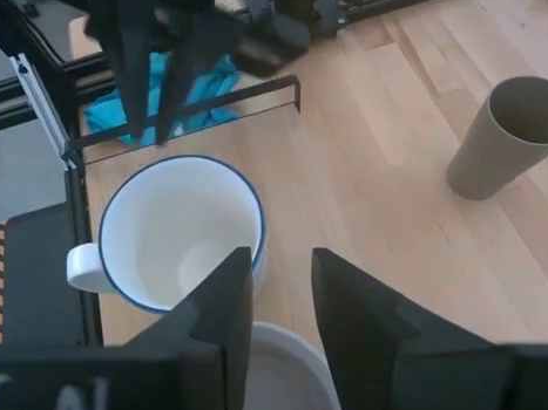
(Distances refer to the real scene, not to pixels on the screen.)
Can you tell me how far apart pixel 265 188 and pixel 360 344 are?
1.342 feet

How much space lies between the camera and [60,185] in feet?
4.591

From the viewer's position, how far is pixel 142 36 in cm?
20.3

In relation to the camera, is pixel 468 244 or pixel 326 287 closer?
pixel 326 287

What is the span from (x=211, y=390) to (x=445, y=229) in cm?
43.5

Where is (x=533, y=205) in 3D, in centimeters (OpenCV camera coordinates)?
(29.4, 0.1, 45.0)

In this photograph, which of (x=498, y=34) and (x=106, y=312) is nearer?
(x=106, y=312)

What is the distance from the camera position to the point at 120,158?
1.666ft

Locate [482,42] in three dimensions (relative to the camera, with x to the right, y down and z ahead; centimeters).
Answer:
(29.3, -22.9, 55.3)

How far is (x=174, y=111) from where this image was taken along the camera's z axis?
0.711 ft

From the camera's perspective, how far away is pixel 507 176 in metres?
0.396

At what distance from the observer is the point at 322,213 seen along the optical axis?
46.0 centimetres

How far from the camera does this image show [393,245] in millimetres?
439

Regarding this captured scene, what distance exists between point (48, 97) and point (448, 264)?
53.2 cm

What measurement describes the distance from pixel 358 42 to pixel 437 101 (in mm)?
146

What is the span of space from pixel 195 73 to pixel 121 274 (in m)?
0.122

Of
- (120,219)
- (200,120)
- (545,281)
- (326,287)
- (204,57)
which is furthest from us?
(200,120)

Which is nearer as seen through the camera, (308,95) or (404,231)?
(404,231)

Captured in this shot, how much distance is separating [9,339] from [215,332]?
1.471 meters

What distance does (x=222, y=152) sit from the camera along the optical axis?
0.502m

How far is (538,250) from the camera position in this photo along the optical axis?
1.405ft

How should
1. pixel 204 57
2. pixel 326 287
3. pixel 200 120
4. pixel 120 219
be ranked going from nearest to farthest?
pixel 326 287, pixel 120 219, pixel 204 57, pixel 200 120

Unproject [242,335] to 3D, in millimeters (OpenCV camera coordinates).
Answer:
(-7, 29, 84)
